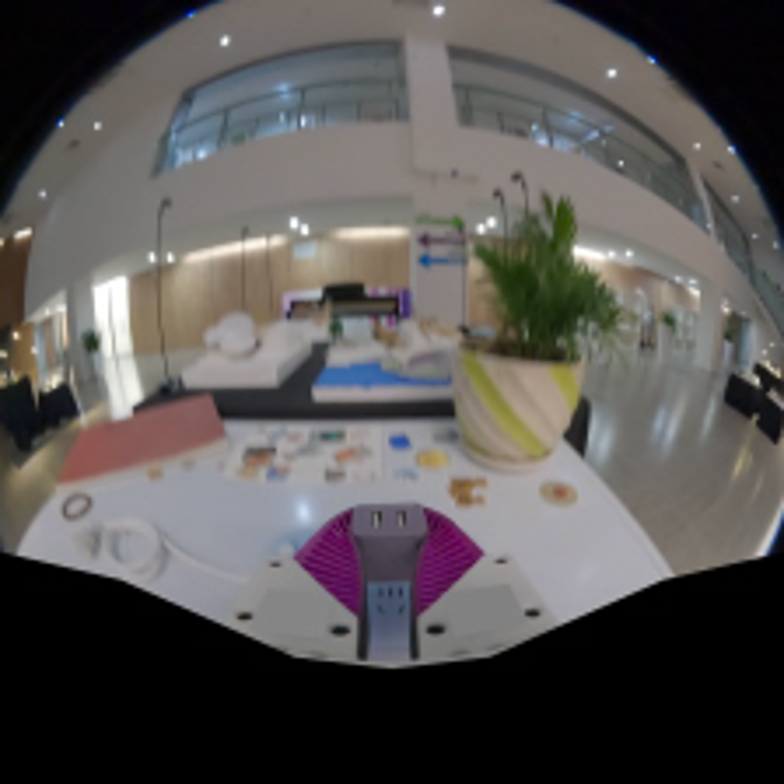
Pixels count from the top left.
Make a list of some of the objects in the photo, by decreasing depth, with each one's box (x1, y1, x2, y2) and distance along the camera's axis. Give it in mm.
- white architectural model: [182, 312, 326, 388], 854 mm
- sticker sheet: [224, 424, 382, 486], 426 mm
- yellow round object: [416, 452, 448, 469], 410 mm
- striped plant pot: [452, 346, 584, 472], 319 mm
- round wooden coaster: [539, 483, 578, 508], 316 mm
- green potted plant: [452, 192, 623, 472], 310 mm

